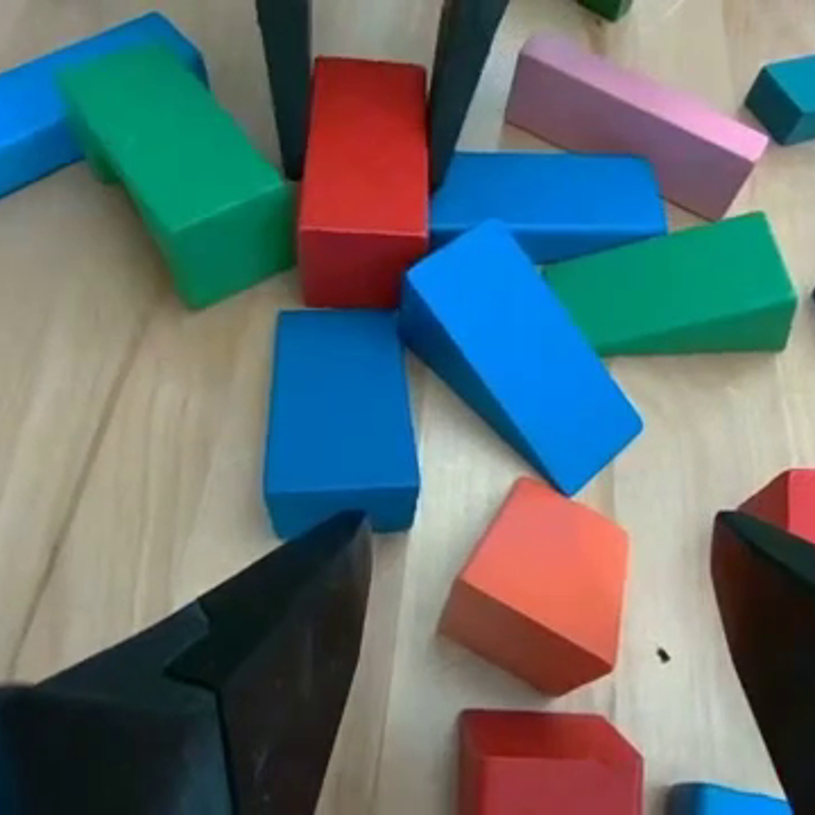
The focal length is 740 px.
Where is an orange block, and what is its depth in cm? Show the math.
Location: (537, 580)
Edges: (475, 547), (618, 630)
Apparent size = √((618 - 475)² + (630 - 547)²) = 165 px
Real size ≈ 2.8 cm
Depth = focal length · real size / apparent size = 740 · 2.8 / 165 = 12.6 cm
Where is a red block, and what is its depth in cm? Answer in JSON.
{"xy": [542, 766], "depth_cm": 12.3}
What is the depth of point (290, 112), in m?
0.174
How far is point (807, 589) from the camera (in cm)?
8.0
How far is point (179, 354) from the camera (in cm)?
17.6
